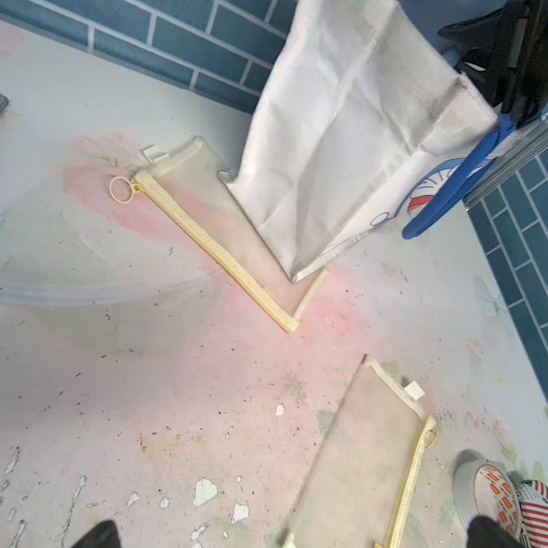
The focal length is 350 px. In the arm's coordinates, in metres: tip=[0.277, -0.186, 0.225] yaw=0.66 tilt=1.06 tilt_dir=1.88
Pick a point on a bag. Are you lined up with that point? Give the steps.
Bag: at (345, 123)
Going straight down, the gripper lands at: (140, 524)
Offset right in the image: about 0.091 m
Offset up in the image: about 0.303 m
Image right, in the arm's axes = (cos(yaw), sin(yaw)) = (cos(0.66), sin(0.66)) = (0.790, 0.613)
Image up, in the arm's axes = (-sin(yaw), cos(yaw)) = (-0.613, 0.790)
Move = offset right * image right + offset up * image up = 0.091 * (0.790, 0.613) + 0.303 * (-0.613, 0.790) = (-0.114, 0.295) m
Target = tip + move = (0.277, -0.186) + (-0.114, 0.295) = (0.163, 0.109) m
Length of the move = sqrt((-0.114)^2 + 0.295^2) = 0.316 m
Lined up (within 0.02 m)? 0.316 >= 0.02, so no
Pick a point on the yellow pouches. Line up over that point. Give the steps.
Yellow pouches: at (358, 477)
Going straight down, the gripper lands at: (140, 524)
Offset right in the image: about 0.209 m
Offset up in the image: about 0.041 m
Image right, in the arm's axes = (cos(yaw), sin(yaw)) = (cos(0.66), sin(0.66)) = (0.790, 0.613)
Image up, in the arm's axes = (-sin(yaw), cos(yaw)) = (-0.613, 0.790)
Move = offset right * image right + offset up * image up = 0.209 * (0.790, 0.613) + 0.041 * (-0.613, 0.790) = (0.140, 0.161) m
Target = tip + move = (0.277, -0.186) + (0.140, 0.161) = (0.417, -0.025) m
Length of the move = sqrt(0.140^2 + 0.161^2) = 0.213 m
Lined up before the move (within 0.02 m)? 0.213 >= 0.02, so no
